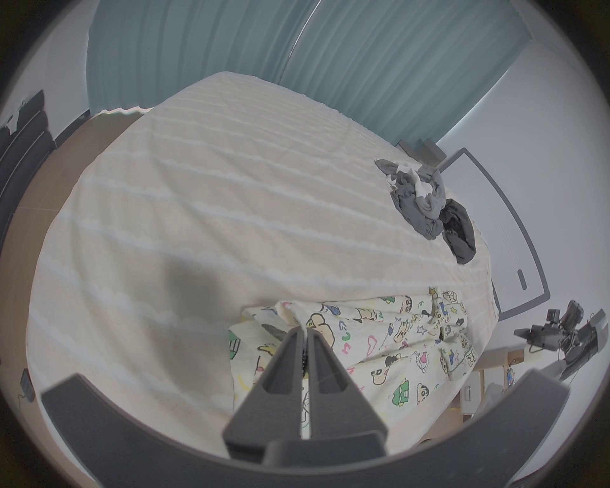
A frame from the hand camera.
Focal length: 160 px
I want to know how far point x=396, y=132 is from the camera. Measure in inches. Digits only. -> 50.9
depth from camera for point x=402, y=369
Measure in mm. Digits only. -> 191
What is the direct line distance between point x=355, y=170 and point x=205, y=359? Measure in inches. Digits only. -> 21.7
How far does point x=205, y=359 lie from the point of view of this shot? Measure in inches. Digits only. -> 5.0
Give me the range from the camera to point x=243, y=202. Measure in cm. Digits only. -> 24.2
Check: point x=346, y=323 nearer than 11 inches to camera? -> yes
